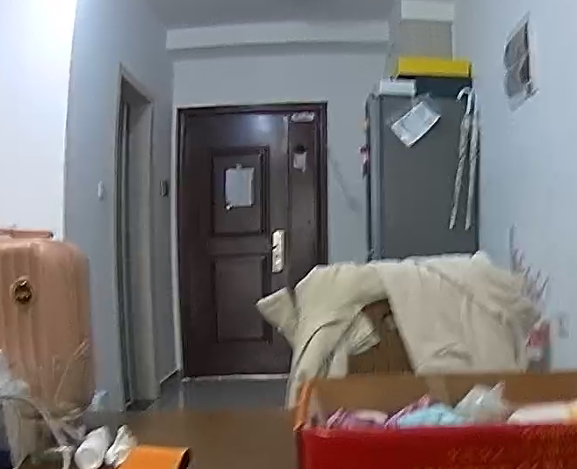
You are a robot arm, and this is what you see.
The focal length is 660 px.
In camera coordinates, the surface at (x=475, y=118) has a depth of 3.28 m.
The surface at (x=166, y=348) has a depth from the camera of 4.78 m.
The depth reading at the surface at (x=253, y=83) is 5.10 m.
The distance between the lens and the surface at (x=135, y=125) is 4.43 m.
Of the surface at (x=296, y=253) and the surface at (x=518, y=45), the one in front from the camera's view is the surface at (x=518, y=45).
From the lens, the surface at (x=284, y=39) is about 4.84 m away.
